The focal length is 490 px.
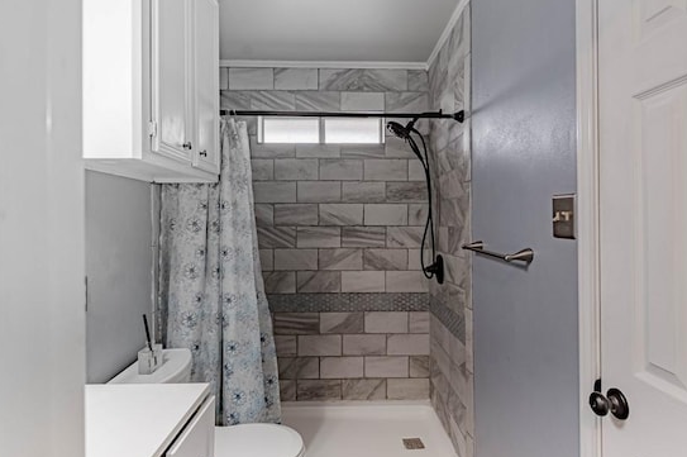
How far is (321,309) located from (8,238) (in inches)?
116

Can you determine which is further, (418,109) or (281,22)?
(418,109)

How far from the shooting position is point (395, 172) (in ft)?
10.4

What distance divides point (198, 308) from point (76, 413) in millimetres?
2130

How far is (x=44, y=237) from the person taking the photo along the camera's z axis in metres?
0.31

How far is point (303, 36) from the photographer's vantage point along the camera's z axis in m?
2.71

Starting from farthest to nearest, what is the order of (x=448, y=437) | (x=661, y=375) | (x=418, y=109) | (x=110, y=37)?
(x=418, y=109) > (x=448, y=437) > (x=110, y=37) > (x=661, y=375)

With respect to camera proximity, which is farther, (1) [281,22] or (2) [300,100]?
(2) [300,100]

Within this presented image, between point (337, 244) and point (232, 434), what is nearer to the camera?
point (232, 434)

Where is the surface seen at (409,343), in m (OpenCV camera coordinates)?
(0.43, 0.75, 3.19)

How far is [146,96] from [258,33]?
4.85 ft

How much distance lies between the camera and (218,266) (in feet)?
8.00

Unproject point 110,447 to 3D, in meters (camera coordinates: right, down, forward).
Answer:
(-0.50, 0.47, 1.07)

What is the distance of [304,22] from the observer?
99.2 inches

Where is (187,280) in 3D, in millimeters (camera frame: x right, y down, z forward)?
(-756, 251, 2396)

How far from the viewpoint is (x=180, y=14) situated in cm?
166

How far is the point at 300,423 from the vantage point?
3029 millimetres

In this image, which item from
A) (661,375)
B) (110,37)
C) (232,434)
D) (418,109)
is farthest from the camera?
(418,109)

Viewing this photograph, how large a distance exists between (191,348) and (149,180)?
83 cm

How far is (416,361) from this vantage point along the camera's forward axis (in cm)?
319

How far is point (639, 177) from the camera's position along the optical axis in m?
0.98

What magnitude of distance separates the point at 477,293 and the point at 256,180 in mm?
1670

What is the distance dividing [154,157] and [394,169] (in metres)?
1.93
